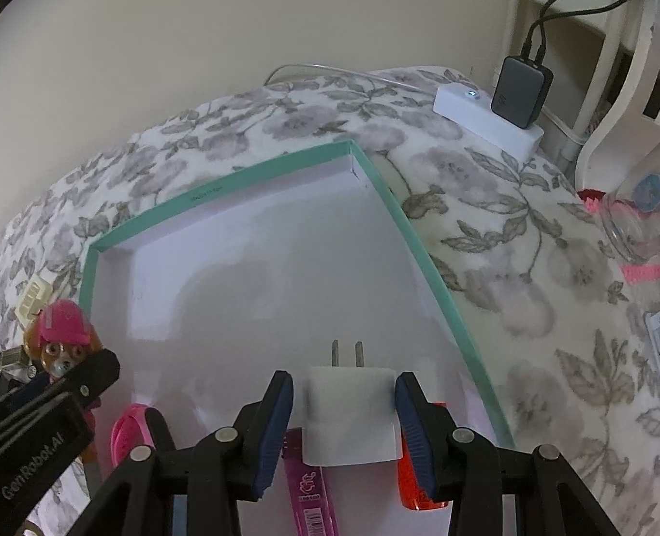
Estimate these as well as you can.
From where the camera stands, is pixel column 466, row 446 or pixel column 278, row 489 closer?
pixel column 466, row 446
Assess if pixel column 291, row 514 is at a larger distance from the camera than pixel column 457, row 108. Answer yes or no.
no
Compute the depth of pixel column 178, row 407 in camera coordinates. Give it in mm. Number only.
148
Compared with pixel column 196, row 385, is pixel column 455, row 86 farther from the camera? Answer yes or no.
yes
